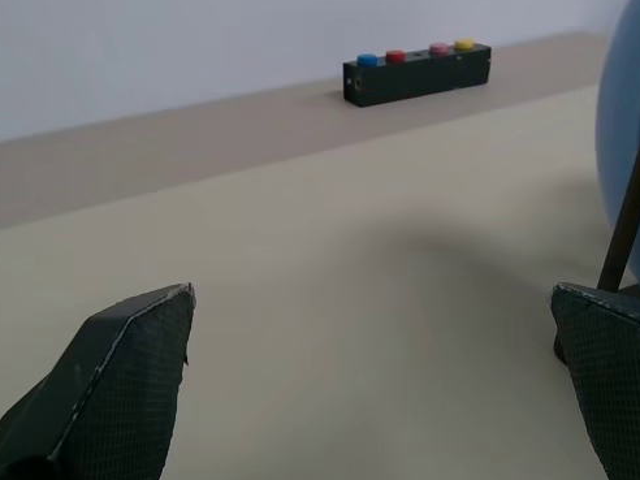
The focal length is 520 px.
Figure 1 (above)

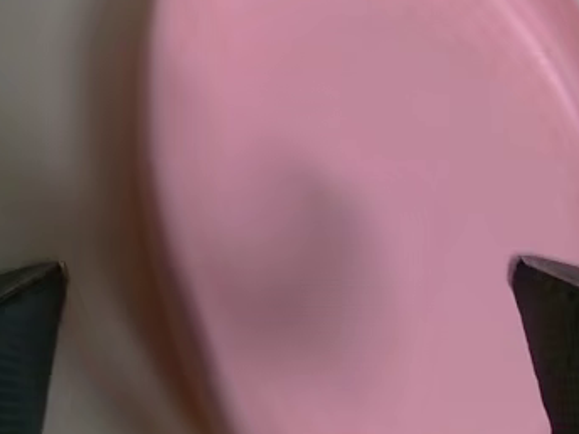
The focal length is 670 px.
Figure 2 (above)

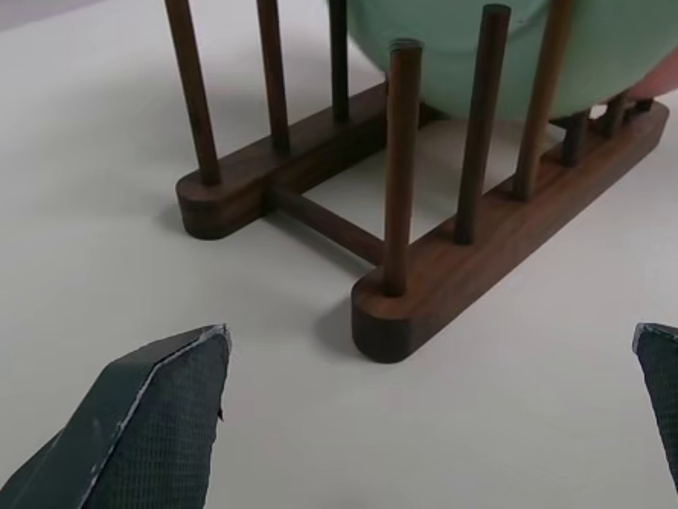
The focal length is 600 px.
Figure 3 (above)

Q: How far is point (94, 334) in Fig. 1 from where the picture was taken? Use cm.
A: About 7.1 centimetres.
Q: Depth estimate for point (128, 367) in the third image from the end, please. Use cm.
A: About 7.0 centimetres.
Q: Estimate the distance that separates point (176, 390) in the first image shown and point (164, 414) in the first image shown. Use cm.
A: About 0.7 centimetres.
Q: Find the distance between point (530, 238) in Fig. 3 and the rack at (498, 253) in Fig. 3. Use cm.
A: About 2.6 centimetres.
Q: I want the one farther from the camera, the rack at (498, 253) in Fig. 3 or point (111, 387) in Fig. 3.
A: The rack at (498, 253) in Fig. 3.
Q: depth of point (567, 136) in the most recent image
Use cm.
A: About 25.0 centimetres.
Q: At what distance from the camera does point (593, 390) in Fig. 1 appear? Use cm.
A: About 8.4 centimetres.
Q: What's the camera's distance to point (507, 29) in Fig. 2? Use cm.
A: About 23.0 centimetres.
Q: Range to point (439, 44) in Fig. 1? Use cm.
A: About 59.9 centimetres.
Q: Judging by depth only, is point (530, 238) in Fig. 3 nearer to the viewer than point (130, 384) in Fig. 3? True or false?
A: False.
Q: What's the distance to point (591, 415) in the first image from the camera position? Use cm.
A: About 8.5 centimetres.
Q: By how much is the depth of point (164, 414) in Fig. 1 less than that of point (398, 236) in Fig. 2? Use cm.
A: 7.6 centimetres.
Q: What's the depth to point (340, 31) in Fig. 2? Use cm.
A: About 16.9 centimetres.
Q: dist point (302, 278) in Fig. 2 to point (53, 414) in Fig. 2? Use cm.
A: About 5.6 centimetres.
